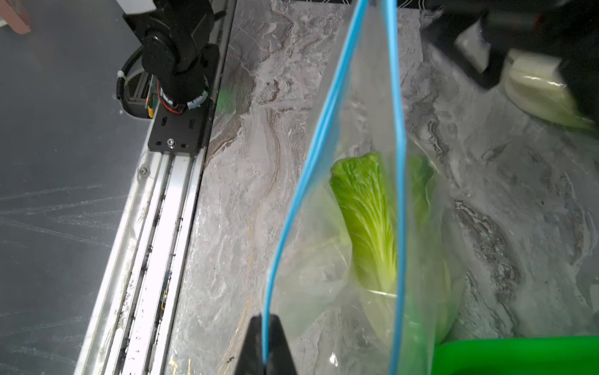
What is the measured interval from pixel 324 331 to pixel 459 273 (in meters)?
0.176

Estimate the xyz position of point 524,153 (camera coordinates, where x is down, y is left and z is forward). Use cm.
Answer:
(-4.6, -32.1, 41.5)

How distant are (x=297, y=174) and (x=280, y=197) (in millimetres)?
40

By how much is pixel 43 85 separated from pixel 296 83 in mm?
395

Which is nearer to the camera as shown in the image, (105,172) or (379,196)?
(379,196)

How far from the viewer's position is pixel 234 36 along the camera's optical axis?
44.3cm

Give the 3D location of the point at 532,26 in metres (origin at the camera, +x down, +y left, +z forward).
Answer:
(-0.085, -0.130, 0.162)

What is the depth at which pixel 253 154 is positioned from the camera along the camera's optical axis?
35.8cm

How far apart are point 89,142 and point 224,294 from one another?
27.3 cm

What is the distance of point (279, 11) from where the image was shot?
1.583ft

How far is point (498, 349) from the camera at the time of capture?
8.42 inches

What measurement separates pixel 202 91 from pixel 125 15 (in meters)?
0.130

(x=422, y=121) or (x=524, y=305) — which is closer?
(x=524, y=305)

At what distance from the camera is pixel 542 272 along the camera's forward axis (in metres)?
0.348

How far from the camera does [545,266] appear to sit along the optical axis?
35.1cm

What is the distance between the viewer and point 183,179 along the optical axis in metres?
0.327

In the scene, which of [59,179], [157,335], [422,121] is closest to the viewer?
[157,335]

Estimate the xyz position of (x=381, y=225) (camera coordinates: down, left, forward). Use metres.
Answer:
(0.034, -0.077, 0.259)

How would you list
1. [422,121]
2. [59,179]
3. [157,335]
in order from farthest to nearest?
[422,121] → [59,179] → [157,335]

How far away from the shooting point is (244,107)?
387mm

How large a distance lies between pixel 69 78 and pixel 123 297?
0.334 metres

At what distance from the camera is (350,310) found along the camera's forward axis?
0.297 m

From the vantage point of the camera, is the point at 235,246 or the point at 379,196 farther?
the point at 235,246
